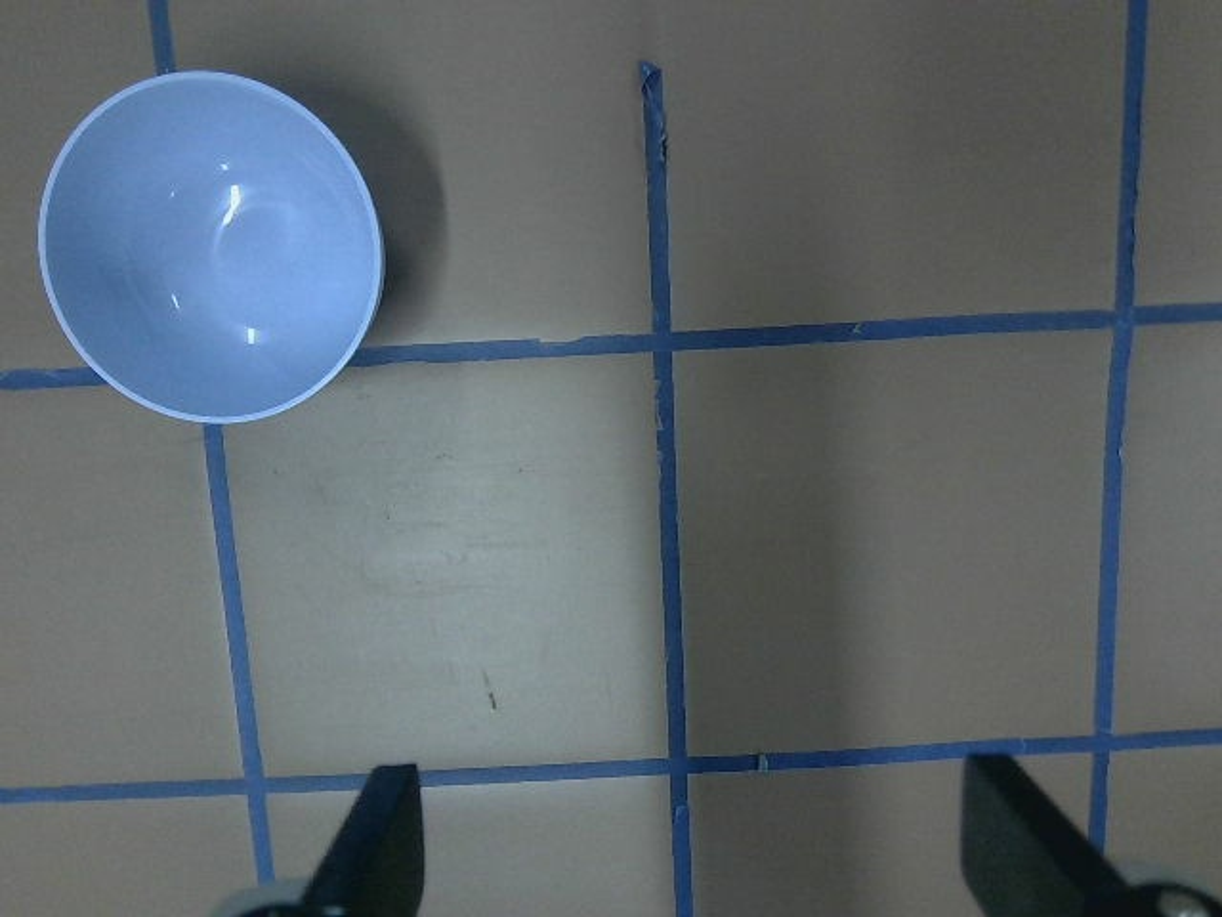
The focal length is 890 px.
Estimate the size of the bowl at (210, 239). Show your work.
Actual span ≈ 14.8 cm
Opposite edges: (130, 89), (288, 405)
Span in pixels = √((288 - 130)² + (405 - 89)²) = 353 px
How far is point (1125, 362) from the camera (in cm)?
46.3
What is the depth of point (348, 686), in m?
0.495
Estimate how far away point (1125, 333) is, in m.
0.460
